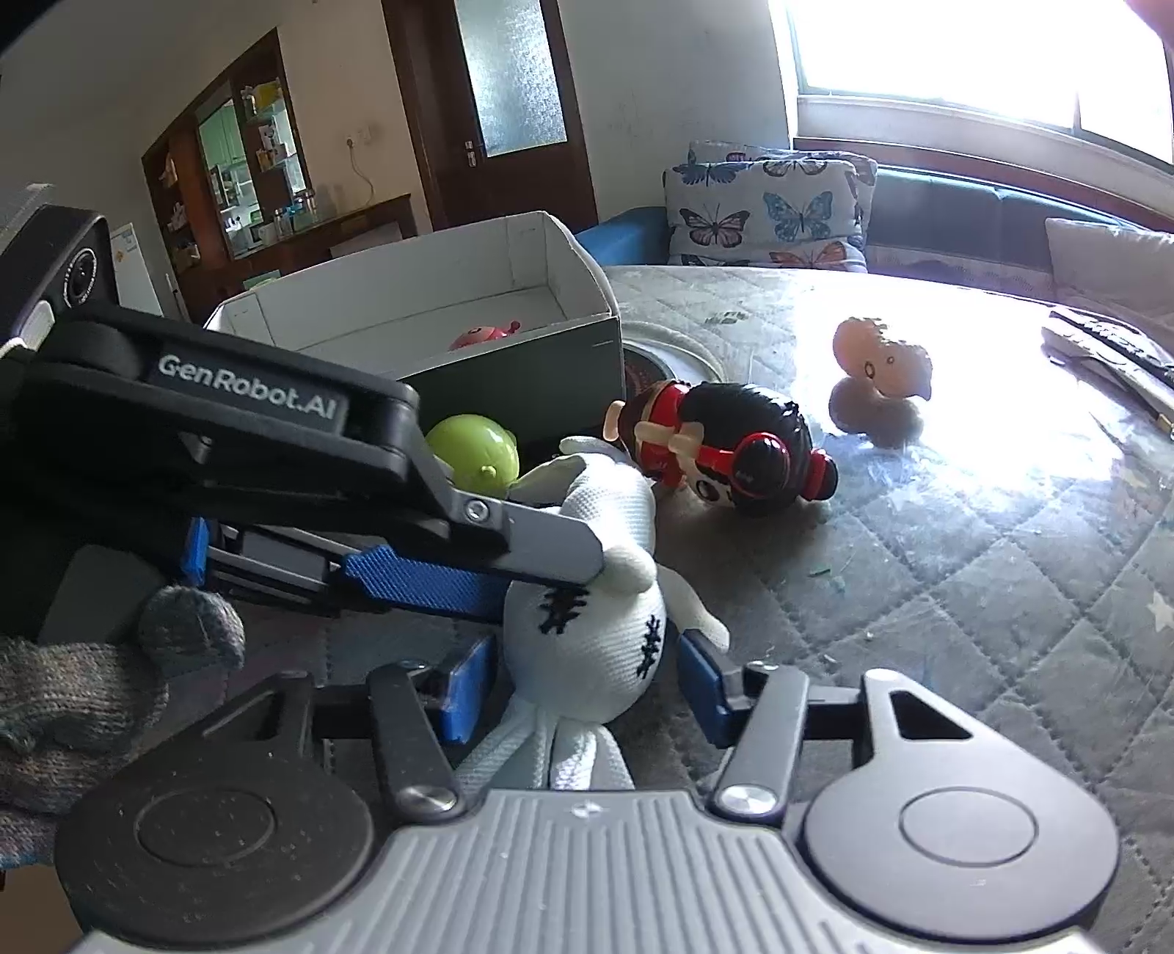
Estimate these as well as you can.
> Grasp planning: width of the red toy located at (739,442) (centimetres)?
about 4.8 centimetres
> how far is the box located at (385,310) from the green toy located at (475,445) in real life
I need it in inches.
about 9.5 inches
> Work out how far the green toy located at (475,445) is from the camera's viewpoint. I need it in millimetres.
about 239 millimetres
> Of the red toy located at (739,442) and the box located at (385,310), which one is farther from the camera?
the box
